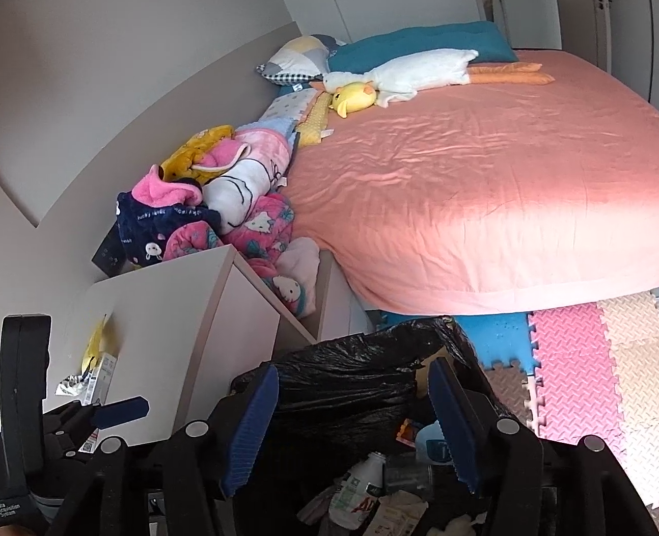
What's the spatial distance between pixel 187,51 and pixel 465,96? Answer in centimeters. 118.0 cm
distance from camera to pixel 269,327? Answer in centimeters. 52.2 cm
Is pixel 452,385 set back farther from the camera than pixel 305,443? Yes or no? no
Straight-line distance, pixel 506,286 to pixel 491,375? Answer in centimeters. 28.3 cm
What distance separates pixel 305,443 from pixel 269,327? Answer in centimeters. 20.3 cm
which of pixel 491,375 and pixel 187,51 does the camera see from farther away pixel 187,51
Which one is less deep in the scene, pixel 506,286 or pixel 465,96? pixel 506,286
